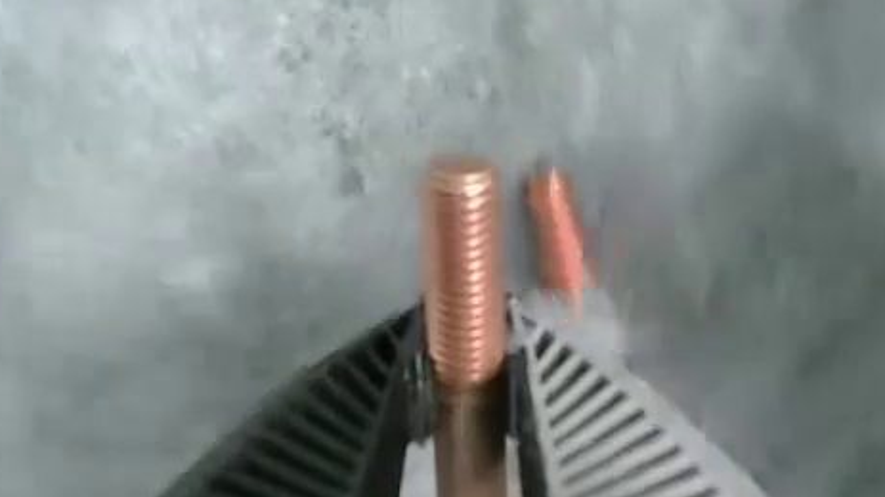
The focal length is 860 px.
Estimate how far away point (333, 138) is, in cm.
18.1
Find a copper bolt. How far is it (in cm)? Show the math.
Position in the image: (549, 192)
Opposite edges: (543, 167), (573, 307)
Size in pixels = √((573 - 543)² + (307 - 167)²) = 143 px
Physical size ≈ 3.1 cm
Depth = focal length · physical size / size in pixels = 860 · 3.1 / 143 = 18.6 cm
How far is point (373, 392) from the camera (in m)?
0.105
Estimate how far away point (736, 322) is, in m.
0.181
